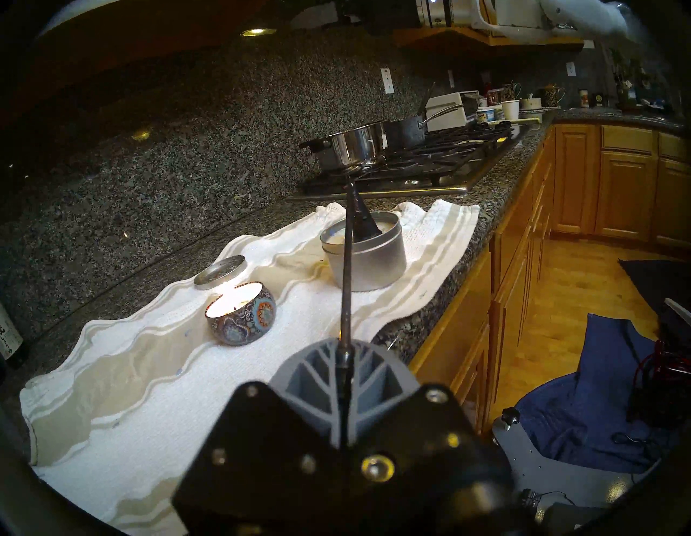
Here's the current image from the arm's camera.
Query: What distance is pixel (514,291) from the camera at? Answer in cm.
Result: 66.4 centimetres
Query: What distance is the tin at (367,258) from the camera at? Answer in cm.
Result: 23.3 centimetres
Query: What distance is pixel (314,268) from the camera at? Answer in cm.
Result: 32.1 centimetres
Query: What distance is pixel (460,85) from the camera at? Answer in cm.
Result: 169.9 centimetres
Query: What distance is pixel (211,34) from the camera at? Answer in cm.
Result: 51.1 centimetres
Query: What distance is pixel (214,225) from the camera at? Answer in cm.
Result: 67.4 centimetres
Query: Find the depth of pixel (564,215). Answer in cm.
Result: 158.4 centimetres
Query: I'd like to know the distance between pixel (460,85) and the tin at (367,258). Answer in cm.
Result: 212.8 centimetres
